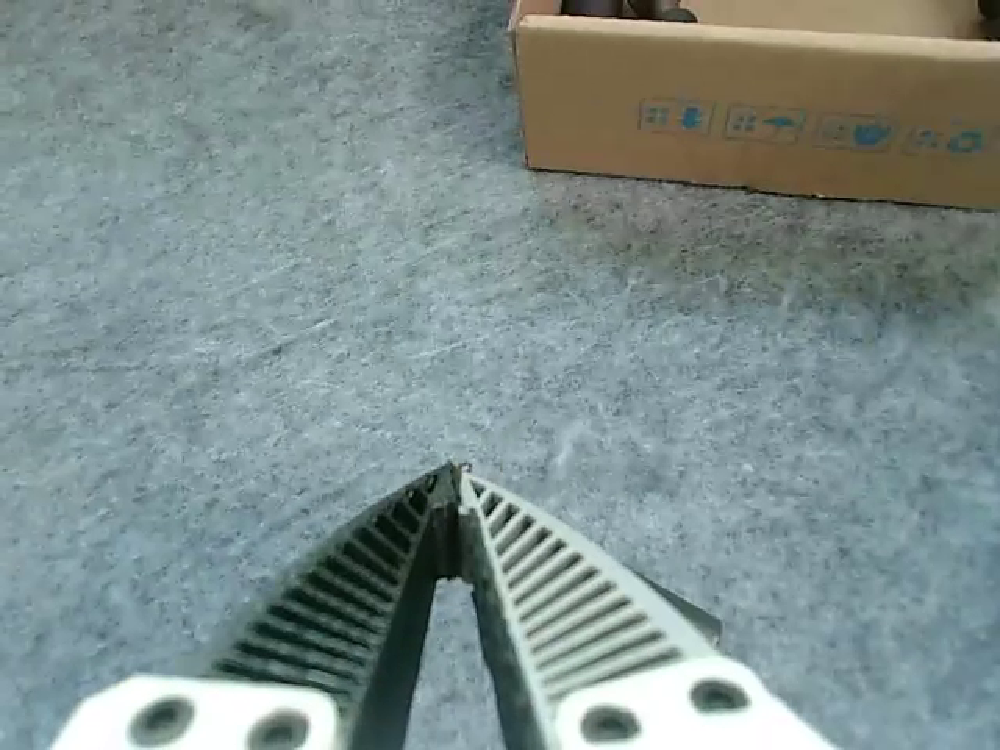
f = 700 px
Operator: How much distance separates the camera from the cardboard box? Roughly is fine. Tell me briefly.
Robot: Around 7 inches.
